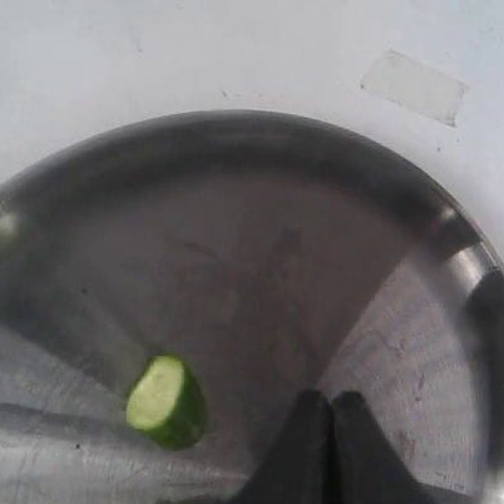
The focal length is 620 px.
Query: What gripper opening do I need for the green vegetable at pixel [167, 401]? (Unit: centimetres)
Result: around 2.7 centimetres
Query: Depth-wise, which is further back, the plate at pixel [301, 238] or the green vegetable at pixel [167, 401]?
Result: the plate
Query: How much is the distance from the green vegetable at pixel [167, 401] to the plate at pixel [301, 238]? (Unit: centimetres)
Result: around 7.5 centimetres
